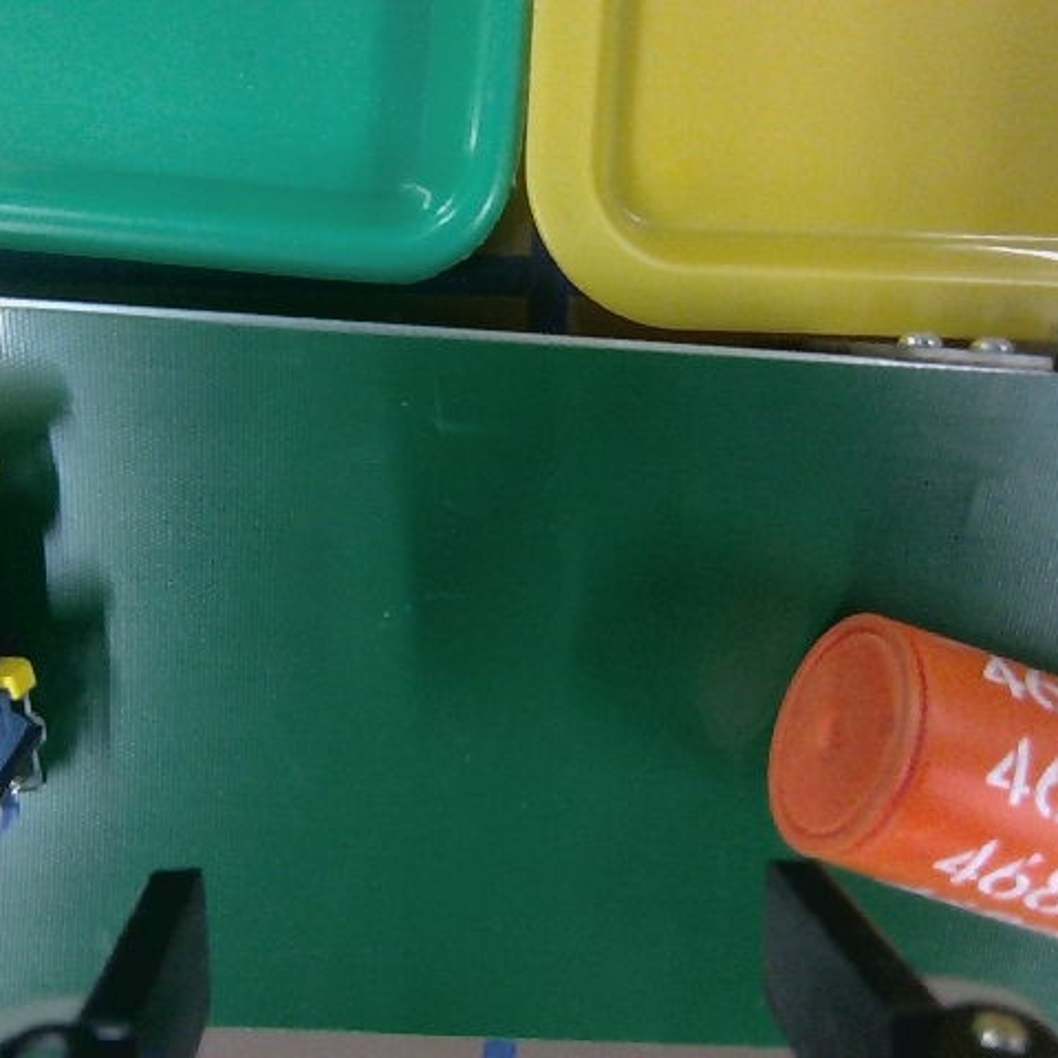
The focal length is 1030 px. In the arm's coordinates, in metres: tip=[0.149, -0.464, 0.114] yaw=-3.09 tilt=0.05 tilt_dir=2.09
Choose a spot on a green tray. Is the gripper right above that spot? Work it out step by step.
Green tray: pixel (298, 137)
Going straight down, the gripper lands at: (456, 774)
Gap right in the image ≈ -0.032 m
Gap up in the image ≈ 0.137 m
Image right, in the arm's axes = (cos(yaw), sin(yaw)) = (cos(-3.09), sin(-3.09)) = (-0.999, -0.052)
Image up, in the arm's axes = (-sin(yaw), cos(yaw)) = (0.052, -0.999)
Move = gap right × image right + gap up × image up = -0.032 × (-0.999, -0.052) + 0.137 × (0.052, -0.999) = (0.039, -0.135) m
Goal = tip + move = (0.149, -0.464) + (0.039, -0.135) = (0.188, -0.599) m
Length of the move = √(0.039² + (-0.135)²) = 0.141 m
Lined up (within 0.02 m)? 0.141 ≥ 0.02, so no
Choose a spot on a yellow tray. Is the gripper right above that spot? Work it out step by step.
Yellow tray: pixel (818, 166)
Going straight down, the gripper lands at: (456, 774)
Gap right in the image ≈ 0.094 m
Gap up in the image ≈ 0.128 m
Image right, in the arm's axes = (cos(yaw), sin(yaw)) = (cos(-3.09), sin(-3.09)) = (-0.999, -0.052)
Image up, in the arm's axes = (-sin(yaw), cos(yaw)) = (0.052, -0.999)
Move = gap right × image right + gap up × image up = 0.094 × (-0.999, -0.052) + 0.128 × (0.052, -0.999) = (-0.087, -0.133) m
Goal = tip + move = (0.149, -0.464) + (-0.087, -0.133) = (0.062, -0.597) m
Length of the move = √((-0.087)² + (-0.133)²) = 0.159 m
Lined up (within 0.02 m)? 0.159 ≥ 0.02, so no
